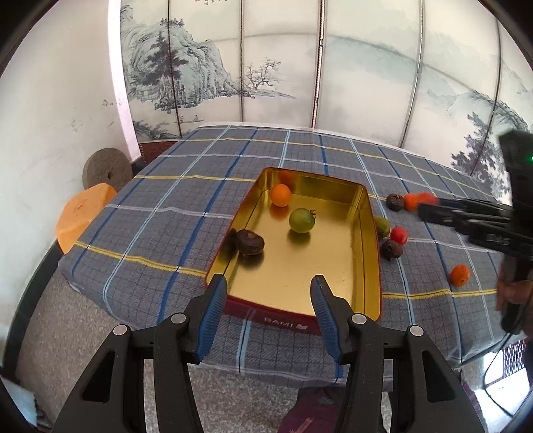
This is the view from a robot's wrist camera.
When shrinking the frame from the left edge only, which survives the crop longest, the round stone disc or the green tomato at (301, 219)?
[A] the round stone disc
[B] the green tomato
B
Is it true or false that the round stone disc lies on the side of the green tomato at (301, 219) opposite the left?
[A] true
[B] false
B
